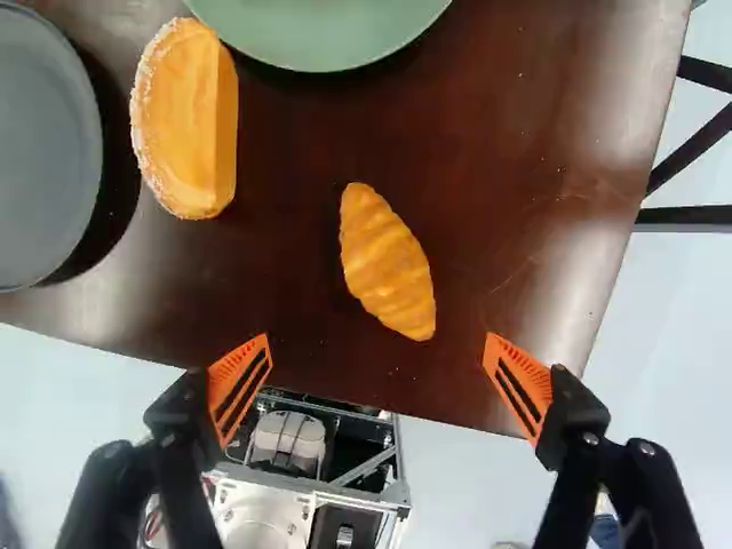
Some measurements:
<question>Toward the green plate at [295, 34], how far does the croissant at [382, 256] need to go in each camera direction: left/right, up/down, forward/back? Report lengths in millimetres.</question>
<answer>Left 70 mm, up 182 mm, forward 12 mm.</answer>
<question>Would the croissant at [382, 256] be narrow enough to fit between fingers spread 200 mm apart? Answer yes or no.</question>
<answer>Yes.</answer>
